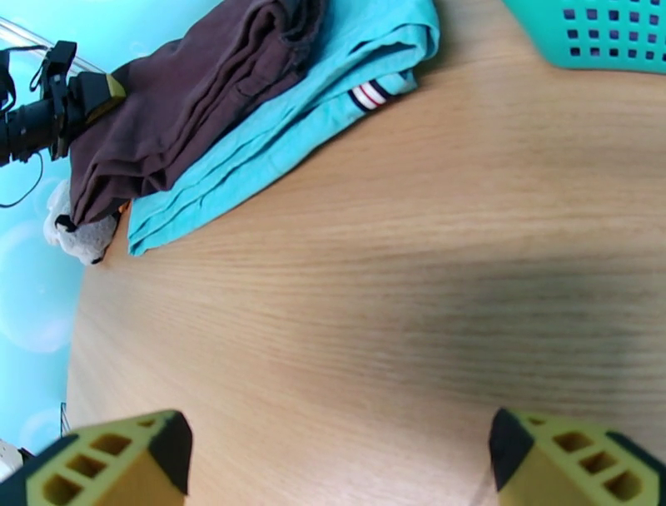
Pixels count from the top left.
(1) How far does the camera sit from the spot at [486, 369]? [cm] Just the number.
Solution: 12.0
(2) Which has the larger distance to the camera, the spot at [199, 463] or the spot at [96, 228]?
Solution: spot at [96, 228]
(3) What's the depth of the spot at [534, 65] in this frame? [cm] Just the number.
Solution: 13.8
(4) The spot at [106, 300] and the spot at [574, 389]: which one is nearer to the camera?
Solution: spot at [574, 389]
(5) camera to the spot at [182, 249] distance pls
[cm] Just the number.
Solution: 28.2
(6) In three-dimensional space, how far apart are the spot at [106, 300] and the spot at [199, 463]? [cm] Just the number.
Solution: 31.0
